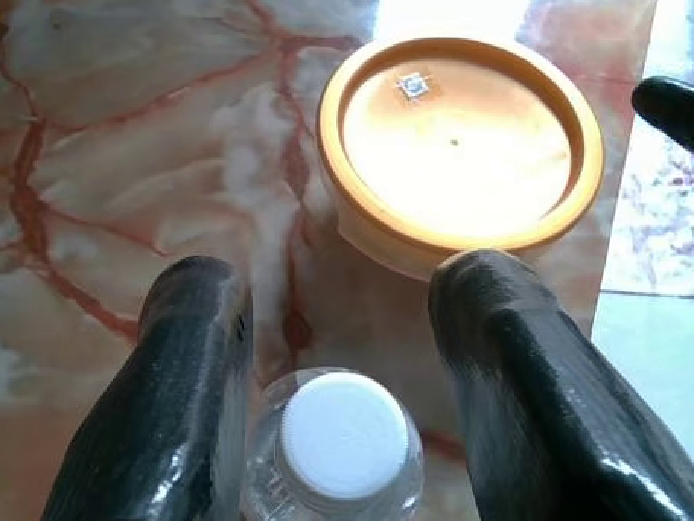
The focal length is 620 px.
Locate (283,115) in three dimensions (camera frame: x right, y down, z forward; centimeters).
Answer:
(-3.6, -8.2, 34.6)

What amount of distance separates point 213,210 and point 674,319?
1.036 metres

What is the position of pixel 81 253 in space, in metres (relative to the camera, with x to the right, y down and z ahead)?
(-0.131, -0.003, 0.295)

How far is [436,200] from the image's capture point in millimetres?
265

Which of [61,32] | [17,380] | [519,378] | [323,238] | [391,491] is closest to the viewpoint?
[519,378]

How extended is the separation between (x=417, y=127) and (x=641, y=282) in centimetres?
99.4

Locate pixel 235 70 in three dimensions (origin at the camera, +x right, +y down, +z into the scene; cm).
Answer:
(-6.6, -11.1, 35.8)

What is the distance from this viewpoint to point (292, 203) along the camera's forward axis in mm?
320

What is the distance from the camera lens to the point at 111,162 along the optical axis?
0.321 meters

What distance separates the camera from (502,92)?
0.296m

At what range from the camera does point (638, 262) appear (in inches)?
45.57

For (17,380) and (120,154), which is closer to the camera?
(17,380)

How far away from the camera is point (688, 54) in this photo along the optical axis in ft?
4.789

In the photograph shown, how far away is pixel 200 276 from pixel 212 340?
0.068 feet

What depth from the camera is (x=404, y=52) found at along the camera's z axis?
0.976 feet

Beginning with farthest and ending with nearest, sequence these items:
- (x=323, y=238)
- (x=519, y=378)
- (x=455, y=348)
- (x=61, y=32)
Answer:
(x=61, y=32) > (x=323, y=238) > (x=455, y=348) > (x=519, y=378)

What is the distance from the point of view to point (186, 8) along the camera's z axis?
379 mm

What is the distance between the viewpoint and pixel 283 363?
0.279 metres

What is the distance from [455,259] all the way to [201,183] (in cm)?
23.7

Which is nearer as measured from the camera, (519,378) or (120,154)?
(519,378)

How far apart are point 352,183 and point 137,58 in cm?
18.5

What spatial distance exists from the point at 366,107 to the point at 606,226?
14.6 centimetres

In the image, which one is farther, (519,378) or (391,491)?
(391,491)
